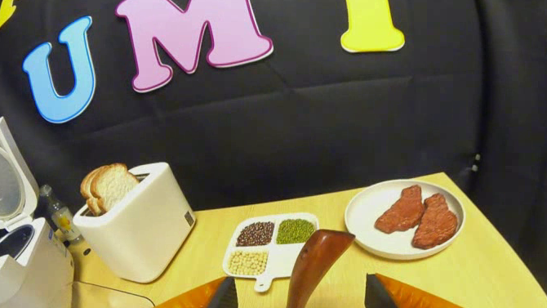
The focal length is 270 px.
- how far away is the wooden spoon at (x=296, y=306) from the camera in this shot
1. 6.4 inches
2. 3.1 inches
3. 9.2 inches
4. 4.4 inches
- 1
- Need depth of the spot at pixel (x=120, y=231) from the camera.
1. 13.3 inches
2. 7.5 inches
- 1
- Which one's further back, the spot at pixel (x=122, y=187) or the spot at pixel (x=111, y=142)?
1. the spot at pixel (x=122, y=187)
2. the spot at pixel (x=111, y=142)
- 2
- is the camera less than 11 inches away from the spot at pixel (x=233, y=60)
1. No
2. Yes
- 1
